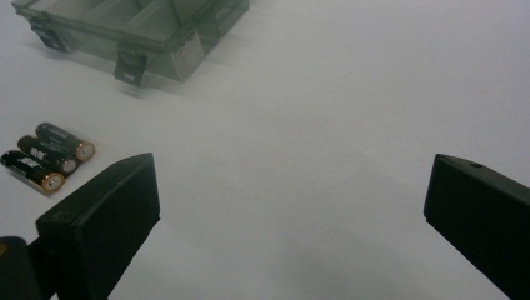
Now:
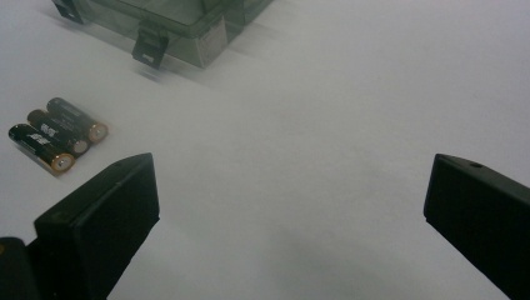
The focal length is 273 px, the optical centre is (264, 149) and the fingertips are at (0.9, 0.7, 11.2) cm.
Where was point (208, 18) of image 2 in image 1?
[181, 33]
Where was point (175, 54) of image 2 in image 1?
[155, 70]
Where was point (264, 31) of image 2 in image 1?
[238, 41]
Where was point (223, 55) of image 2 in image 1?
[201, 67]
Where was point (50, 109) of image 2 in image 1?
[39, 133]
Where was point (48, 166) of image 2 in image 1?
[39, 187]
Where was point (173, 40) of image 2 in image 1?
[151, 58]
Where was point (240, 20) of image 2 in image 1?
[214, 33]
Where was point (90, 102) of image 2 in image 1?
[76, 124]
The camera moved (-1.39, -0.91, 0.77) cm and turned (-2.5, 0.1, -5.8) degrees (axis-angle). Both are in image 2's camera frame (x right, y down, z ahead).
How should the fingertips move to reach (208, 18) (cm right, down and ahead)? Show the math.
Same point in image 1: (181, 33)
Lens distortion: small
With the camera's turn undone = (181, 33) rotated by (2.5, -0.1, 5.8) degrees = (192, 11)
Shift in x = 192 - 208 = -16 px
Pixels from centre = 192 - 264 = -72 px
Depth = (focal length · move right - pixels from centre · move ahead) / shift = (273 · (-1.39) - (-72) · 0.77) / (-16) = (-379.47 - (-55.44)) / (-16) = -324.03 / (-16) = 20.3 cm
Right of the camera = (x - centre x) · depth / focal length = (208 - 264) · 20.3 / 273 = -4.2 cm
Down from the camera = (y - centre y) · depth / focal length = (18 - 149) · 20.3 / 273 = -9.7 cm
Offset = (right, down, depth) - fingertips = (-4.2, -9.7, 20.3) - (0.9, 0.7, 11.2) = (-5.1, -10.4, 9.1) cm
Between the fingers? no
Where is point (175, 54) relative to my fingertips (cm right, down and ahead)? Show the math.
Same point in image 1: (155, 70)
Lens distortion: small
With the camera's turn undone = (155, 70) rotated by (2.5, -0.1, 5.8) degrees = (162, 46)
Shift in x = 162 - 175 = -13 px
Pixels from centre = 162 - 264 = -102 px
Depth = (focal length · move right - pixels from centre · move ahead) / shift = (273 · (-1.39) - (-102) · 0.77) / (-13) = (-379.47 - (-78.54)) / (-13) = -300.93 / (-13) = 23.1 cm
Right of the camera = (x - centre x) · depth / focal length = (175 - 264) · 23.1 / 273 = -7.5 cm
Down from the camera = (y - centre y) · depth / focal length = (54 - 149) · 23.1 / 273 = -8.0 cm
Offset = (right, down, depth) - fingertips = (-7.5, -8.0, 23.1) - (0.9, 0.7, 11.2) = (-8.4, -8.7, 11.9) cm
Between the fingers? no
